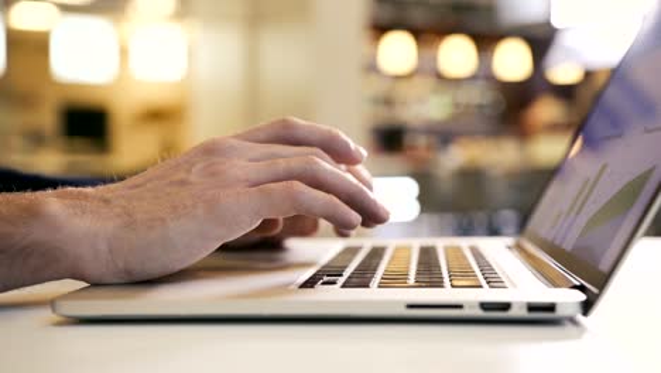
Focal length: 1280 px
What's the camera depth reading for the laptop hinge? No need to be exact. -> 24 inches
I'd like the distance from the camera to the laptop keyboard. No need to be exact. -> 24 inches
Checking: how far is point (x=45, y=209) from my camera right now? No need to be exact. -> 22 inches
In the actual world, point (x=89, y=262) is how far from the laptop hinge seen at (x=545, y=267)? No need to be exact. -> 8 inches
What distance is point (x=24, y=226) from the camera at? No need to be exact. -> 22 inches
